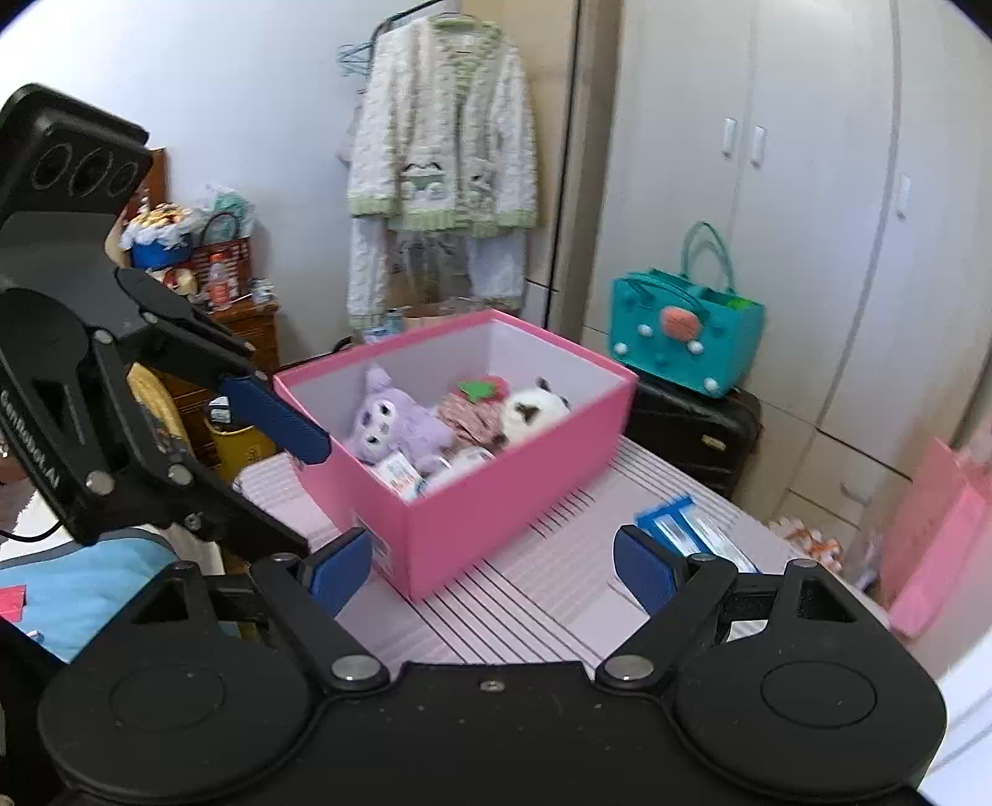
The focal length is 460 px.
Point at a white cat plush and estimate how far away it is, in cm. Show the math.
Pixel: (535, 410)
Edge pixels: (502, 427), (557, 394)
Size in pixels = √((557 − 502)² + (427 − 394)²) = 64 px
Actual size ≈ 6.6 cm
Distance from the camera = focal length × actual size / size in pixels = 460 × 6.6 / 64 = 47.4 cm
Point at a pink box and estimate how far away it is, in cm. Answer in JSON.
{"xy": [435, 535], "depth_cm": 30.6}
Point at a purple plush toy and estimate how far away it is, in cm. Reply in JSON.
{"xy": [390, 421], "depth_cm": 43.4}
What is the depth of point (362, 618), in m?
0.318
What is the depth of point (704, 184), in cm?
88.9
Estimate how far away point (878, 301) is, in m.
0.704
